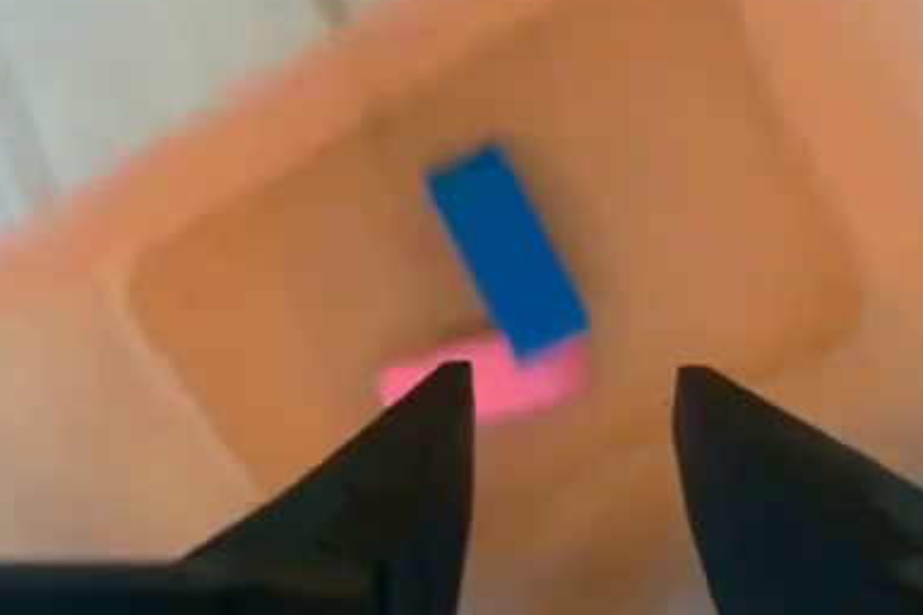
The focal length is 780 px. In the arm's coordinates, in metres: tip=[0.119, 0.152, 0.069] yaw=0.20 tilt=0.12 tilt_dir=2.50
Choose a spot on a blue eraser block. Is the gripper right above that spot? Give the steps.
Blue eraser block: at (510, 260)
Going straight down, the gripper lands at: (587, 247)
Offset right in the image ≈ -0.018 m
Offset up in the image ≈ -0.002 m
Image right, in the arm's axes = (cos(yaw), sin(yaw)) = (cos(0.20), sin(0.20)) = (0.980, 0.199)
Image up, in the arm's axes = (-sin(yaw), cos(yaw)) = (-0.199, 0.980)
Move = offset right × image right + offset up × image up = -0.018 × (0.980, 0.199) + (-0.002) × (-0.199, 0.980) = (-0.017, -0.006) m
New position = tip + move = (0.119, 0.152) + (-0.017, -0.006) = (0.102, 0.146) m
Length of the move = √((-0.017)² + (-0.006)²) = 0.018 m
Lined up (within 0.02 m)? 0.018 < 0.02, so yes
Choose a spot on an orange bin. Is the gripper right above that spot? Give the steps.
Orange bin: at (676, 37)
Going straight down, the gripper lands at: (587, 247)
Offset right in the image ≈ 0.019 m
Offset up in the image ≈ 0.048 m
Image right, in the arm's axes = (cos(yaw), sin(yaw)) = (cos(0.20), sin(0.20)) = (0.980, 0.199)
Image up, in the arm's axes = (-sin(yaw), cos(yaw)) = (-0.199, 0.980)
Move = offset right × image right + offset up × image up = 0.019 × (0.980, 0.199) + 0.048 × (-0.199, 0.980) = (0.009, 0.051) m
New position = tip + move = (0.119, 0.152) + (0.009, 0.051) = (0.128, 0.203) m
Length of the move = √(0.009² + 0.051²) = 0.052 m
Lined up (within 0.02 m)? 0.052 ≥ 0.02, so no
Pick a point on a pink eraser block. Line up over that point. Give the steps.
Pink eraser block: at (517, 385)
Going straight down, the gripper lands at: (587, 247)
Offset right in the image ≈ -0.017 m
Offset up in the image ≈ -0.036 m
Image right, in the arm's axes = (cos(yaw), sin(yaw)) = (cos(0.20), sin(0.20)) = (0.980, 0.199)
Image up, in the arm's axes = (-sin(yaw), cos(yaw)) = (-0.199, 0.980)
Move = offset right × image right + offset up × image up = -0.017 × (0.980, 0.199) + (-0.036) × (-0.199, 0.980) = (-0.009, -0.039) m
New position = tip + move = (0.119, 0.152) + (-0.009, -0.039) = (0.110, 0.113) m
Length of the move = √((-0.009)² + (-0.039)²) = 0.040 m
Lined up before moving (within 0.02 m)? 0.040 ≥ 0.02, so no
